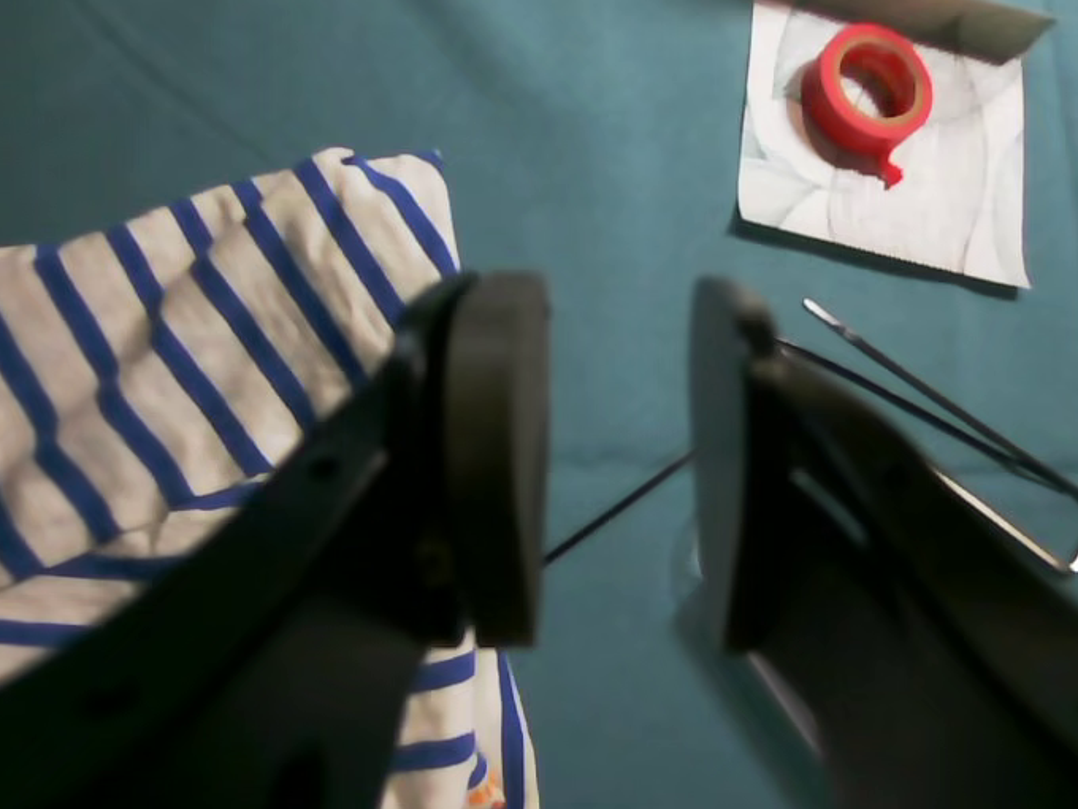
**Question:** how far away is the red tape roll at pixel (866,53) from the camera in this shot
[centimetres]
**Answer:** 33.0 cm

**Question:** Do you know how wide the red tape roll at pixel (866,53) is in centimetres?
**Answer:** 4.5 cm

